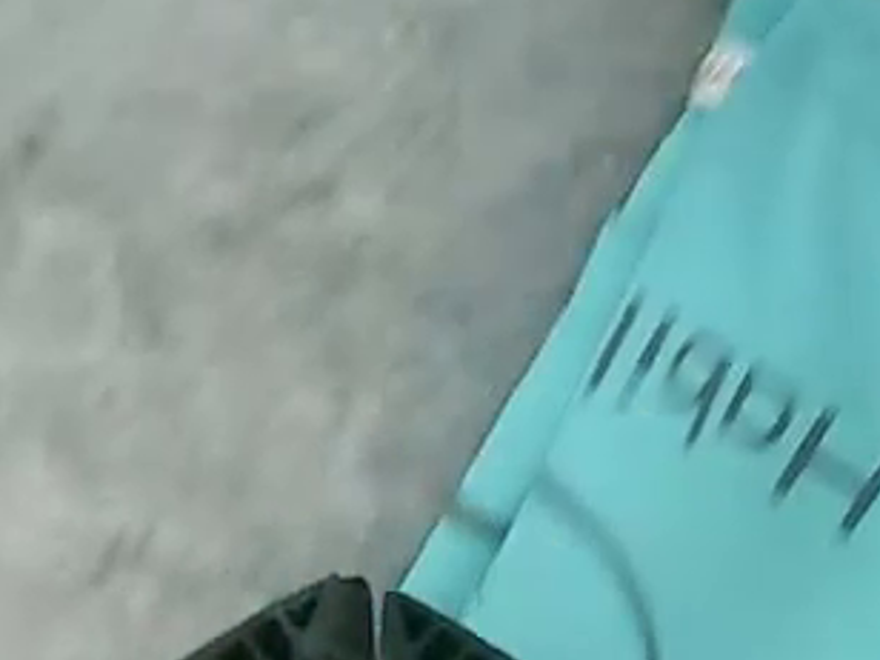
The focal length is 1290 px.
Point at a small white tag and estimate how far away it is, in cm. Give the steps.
Pixel: (727, 58)
Endpoints: (695, 106), (736, 45)
Size in the image = √((736 − 695)² + (106 − 45)²) = 73 px
Actual size ≈ 1.2 cm
Distance from the camera = focal length × actual size ÷ size in the image = 1290 × 1.2 ÷ 73 = 21.2 cm
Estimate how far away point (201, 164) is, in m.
0.232
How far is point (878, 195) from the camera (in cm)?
21.6
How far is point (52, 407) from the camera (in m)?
0.241
